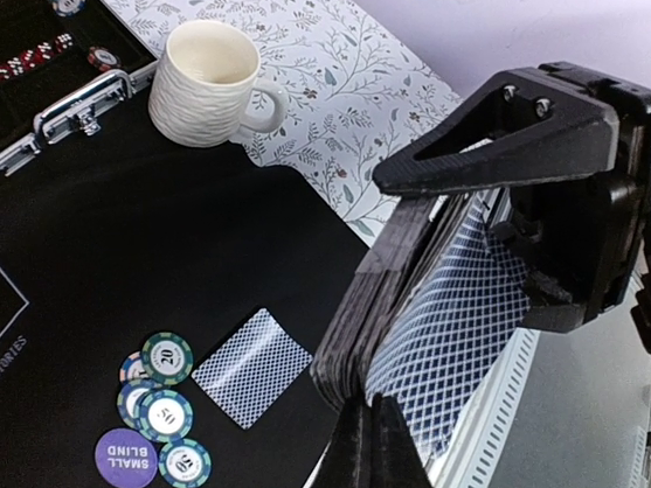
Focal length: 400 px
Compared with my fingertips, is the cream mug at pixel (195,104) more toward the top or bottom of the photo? top
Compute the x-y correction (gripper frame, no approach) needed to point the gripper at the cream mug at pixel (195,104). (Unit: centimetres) 14.9 left, 3.6 up
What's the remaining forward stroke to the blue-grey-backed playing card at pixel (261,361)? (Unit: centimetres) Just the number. 15.5
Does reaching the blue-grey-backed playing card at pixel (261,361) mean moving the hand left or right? left
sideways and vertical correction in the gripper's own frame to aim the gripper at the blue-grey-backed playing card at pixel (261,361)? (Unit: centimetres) 8.9 left, 15.2 down
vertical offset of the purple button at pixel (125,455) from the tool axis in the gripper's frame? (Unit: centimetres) 15.8 down
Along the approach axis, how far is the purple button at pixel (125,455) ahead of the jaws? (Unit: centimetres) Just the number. 5.0
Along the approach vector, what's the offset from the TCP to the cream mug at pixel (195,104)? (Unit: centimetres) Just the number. 25.4
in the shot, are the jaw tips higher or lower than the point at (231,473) higher
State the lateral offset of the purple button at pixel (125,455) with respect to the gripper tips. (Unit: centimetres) 17.3 left
